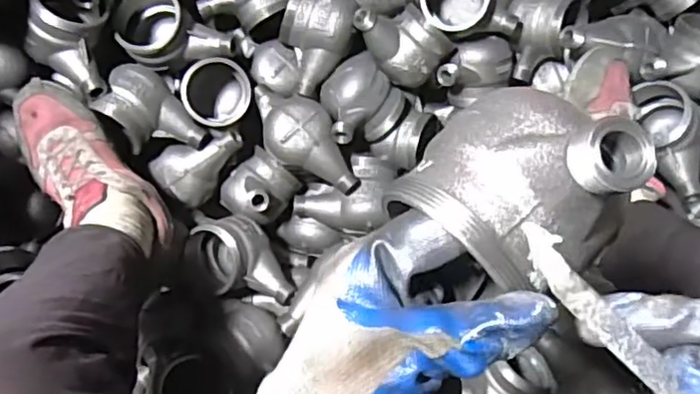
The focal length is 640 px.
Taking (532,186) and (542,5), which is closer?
(532,186)

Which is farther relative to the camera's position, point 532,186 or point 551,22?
point 551,22

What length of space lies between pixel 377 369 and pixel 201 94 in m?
0.612

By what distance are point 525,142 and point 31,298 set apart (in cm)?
31.4

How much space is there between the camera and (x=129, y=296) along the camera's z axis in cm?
48.8

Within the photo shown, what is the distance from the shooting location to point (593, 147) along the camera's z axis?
209mm

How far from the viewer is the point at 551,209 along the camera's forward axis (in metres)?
0.237

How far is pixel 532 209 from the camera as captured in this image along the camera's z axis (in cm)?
23.9

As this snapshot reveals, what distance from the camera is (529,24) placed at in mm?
762

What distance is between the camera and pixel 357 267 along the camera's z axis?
25.2 cm

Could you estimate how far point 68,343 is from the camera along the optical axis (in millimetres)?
346

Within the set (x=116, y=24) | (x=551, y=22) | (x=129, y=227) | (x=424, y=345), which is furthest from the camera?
(x=551, y=22)

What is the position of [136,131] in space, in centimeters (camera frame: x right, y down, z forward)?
(-23.3, -7.2, 68.8)

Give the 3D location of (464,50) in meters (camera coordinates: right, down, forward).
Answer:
(0.138, -0.178, 0.770)

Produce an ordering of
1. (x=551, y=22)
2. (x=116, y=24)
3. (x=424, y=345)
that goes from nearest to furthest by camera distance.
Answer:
(x=424, y=345), (x=116, y=24), (x=551, y=22)

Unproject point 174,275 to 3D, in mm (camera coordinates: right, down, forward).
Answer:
(-195, 86, 714)

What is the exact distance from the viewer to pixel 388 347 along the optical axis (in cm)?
23.0

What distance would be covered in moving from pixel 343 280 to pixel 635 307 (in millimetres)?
110

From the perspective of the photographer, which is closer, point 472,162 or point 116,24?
point 472,162

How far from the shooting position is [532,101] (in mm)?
254

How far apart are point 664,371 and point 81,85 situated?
595mm

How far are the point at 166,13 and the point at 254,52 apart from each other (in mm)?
115

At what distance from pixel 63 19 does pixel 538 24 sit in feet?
1.752
